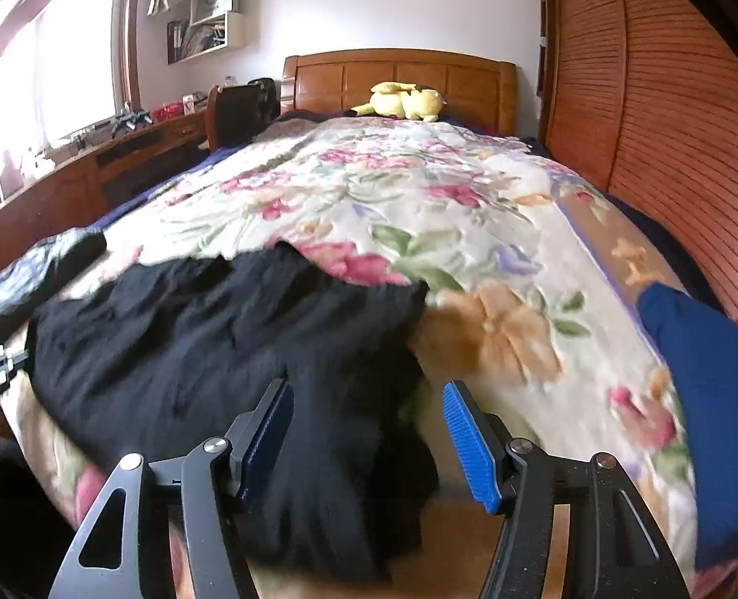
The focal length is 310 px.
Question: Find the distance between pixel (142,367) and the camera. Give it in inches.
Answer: That's 9.2 in.

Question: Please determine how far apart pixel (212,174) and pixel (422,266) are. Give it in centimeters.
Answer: Close to 85.8 cm.

